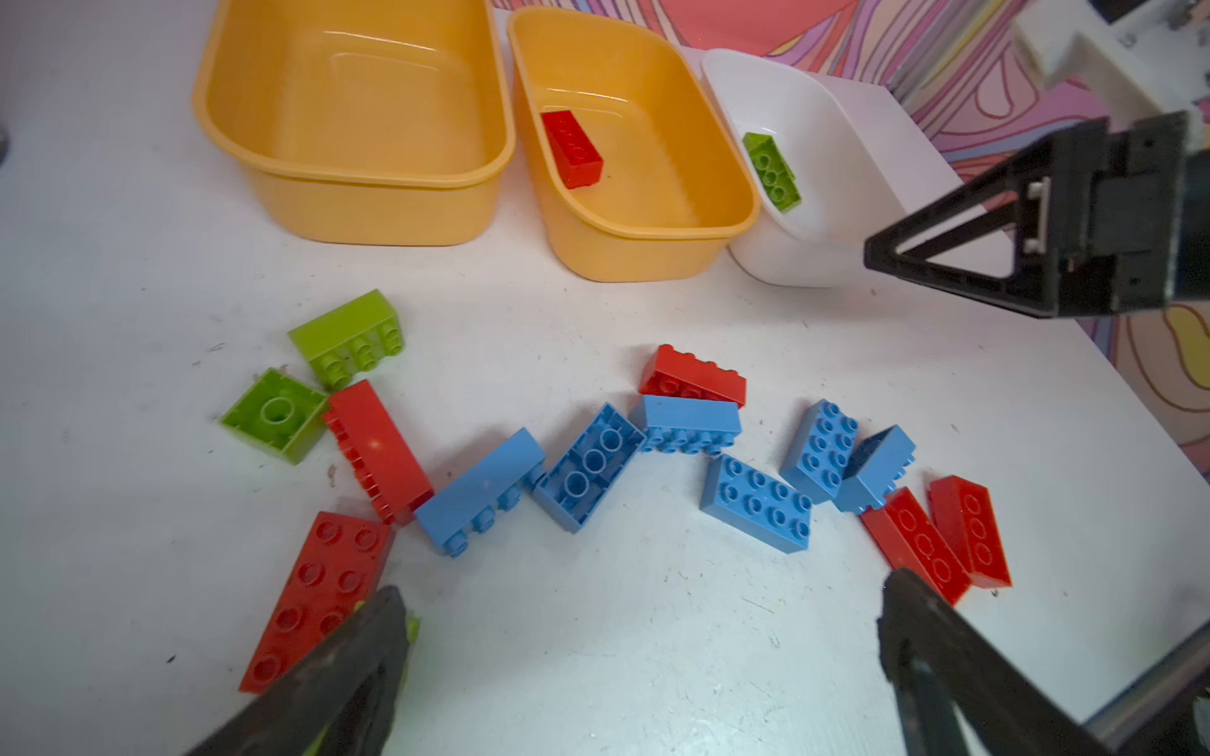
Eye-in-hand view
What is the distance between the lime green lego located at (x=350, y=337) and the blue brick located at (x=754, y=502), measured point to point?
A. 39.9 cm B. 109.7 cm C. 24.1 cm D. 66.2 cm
C
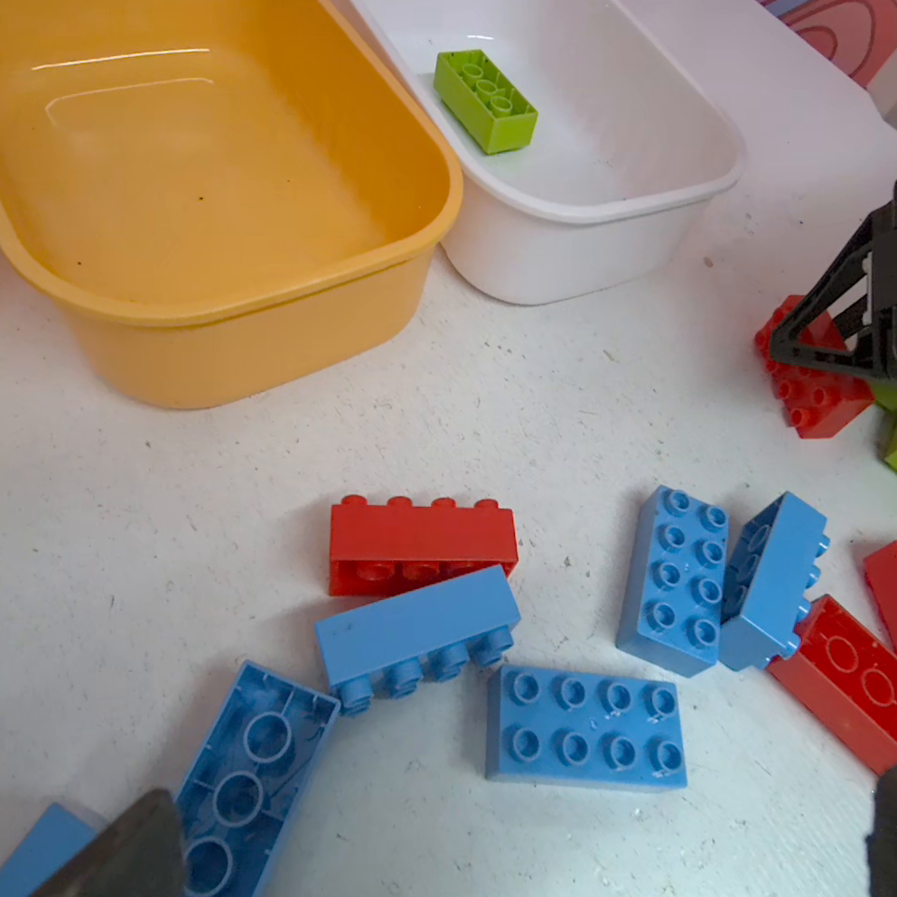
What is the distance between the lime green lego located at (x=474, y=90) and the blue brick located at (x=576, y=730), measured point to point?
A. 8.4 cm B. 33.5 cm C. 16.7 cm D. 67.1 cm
B
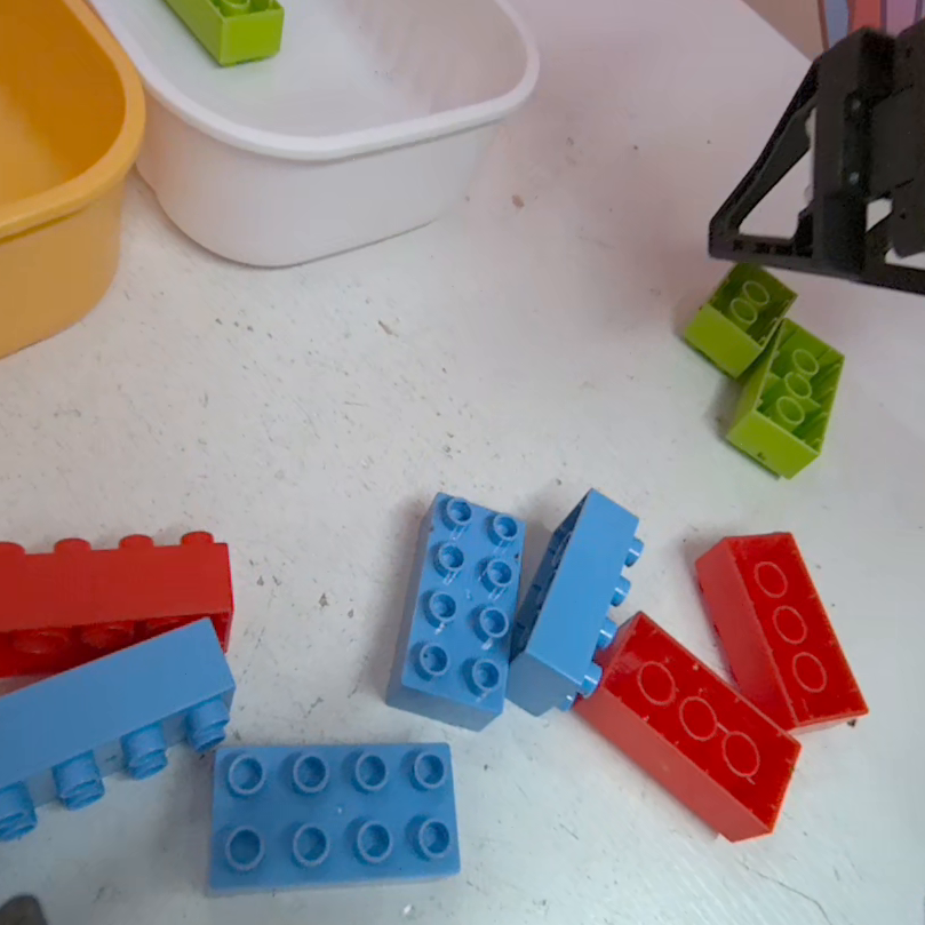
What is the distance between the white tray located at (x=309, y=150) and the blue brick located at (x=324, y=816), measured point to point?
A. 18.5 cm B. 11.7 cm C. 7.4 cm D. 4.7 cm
A
